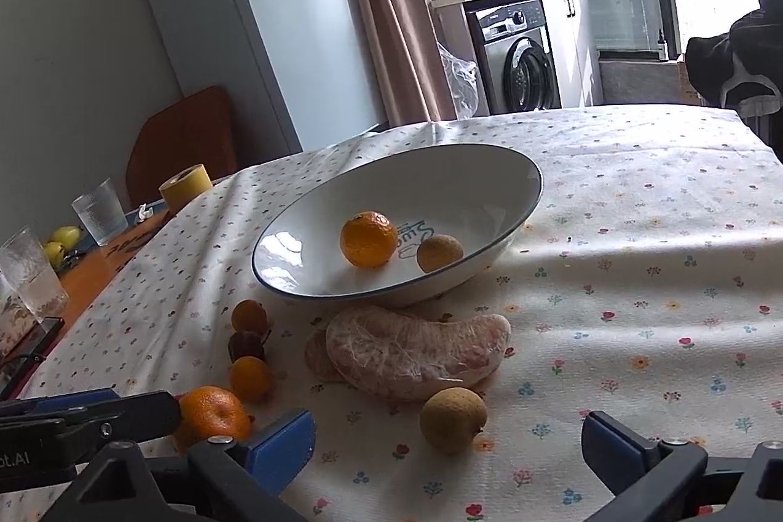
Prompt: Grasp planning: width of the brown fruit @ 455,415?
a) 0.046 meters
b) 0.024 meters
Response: b) 0.024 meters

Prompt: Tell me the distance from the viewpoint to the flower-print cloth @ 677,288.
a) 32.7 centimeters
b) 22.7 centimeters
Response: b) 22.7 centimeters

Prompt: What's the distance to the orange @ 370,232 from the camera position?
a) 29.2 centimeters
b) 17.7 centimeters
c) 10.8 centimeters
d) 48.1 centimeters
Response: a) 29.2 centimeters

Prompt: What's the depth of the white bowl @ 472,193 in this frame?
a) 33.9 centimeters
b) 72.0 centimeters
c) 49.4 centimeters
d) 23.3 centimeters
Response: a) 33.9 centimeters

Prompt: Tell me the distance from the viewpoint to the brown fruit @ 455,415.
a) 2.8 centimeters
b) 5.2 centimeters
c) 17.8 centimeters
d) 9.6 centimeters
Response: c) 17.8 centimeters

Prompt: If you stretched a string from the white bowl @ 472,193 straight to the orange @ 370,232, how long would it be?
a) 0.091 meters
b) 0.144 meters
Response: a) 0.091 meters

